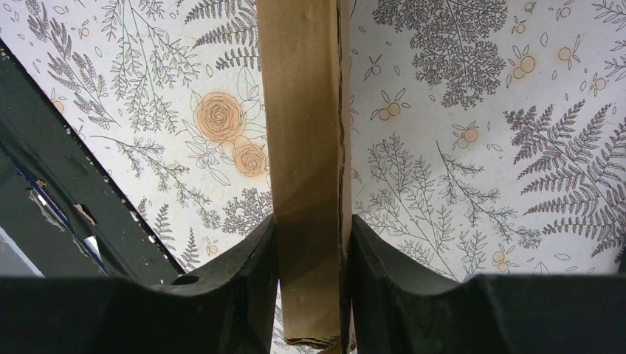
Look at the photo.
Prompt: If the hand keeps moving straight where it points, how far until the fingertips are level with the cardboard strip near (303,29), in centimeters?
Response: That'd be 2.4 centimeters.

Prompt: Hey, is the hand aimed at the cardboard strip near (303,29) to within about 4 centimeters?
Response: no

